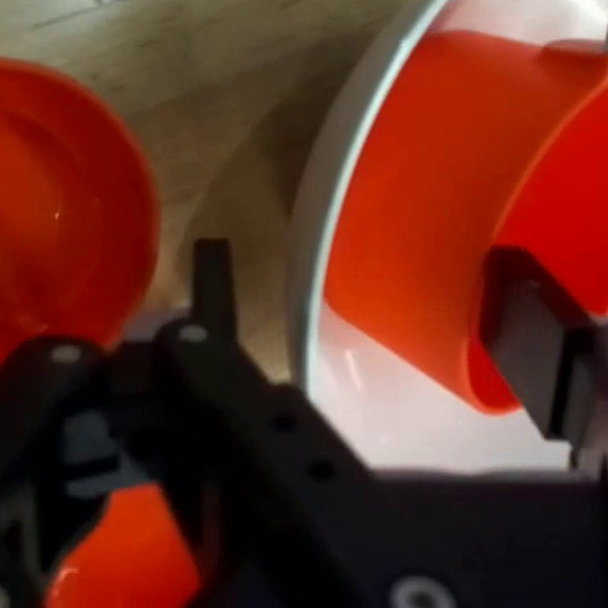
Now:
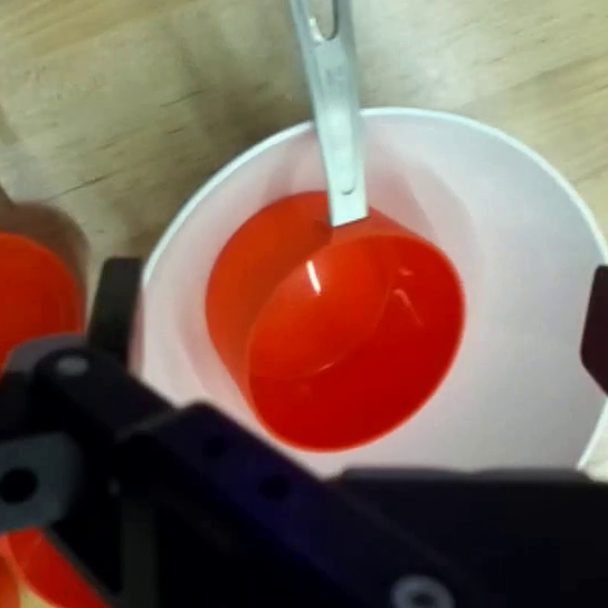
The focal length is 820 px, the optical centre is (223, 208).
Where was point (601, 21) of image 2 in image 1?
out of view
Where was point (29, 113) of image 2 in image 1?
out of view
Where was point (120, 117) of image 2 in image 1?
out of view
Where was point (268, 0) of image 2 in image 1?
out of view
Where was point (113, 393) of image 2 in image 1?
on the gripper
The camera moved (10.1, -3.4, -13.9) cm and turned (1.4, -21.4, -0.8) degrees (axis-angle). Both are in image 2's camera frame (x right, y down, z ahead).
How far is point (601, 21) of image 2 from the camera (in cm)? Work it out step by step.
In image 1: out of view, so can't triangulate
Depth ≈ 34.6 cm
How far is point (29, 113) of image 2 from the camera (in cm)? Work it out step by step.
In image 1: out of view, so can't triangulate
Depth ≈ 32.4 cm
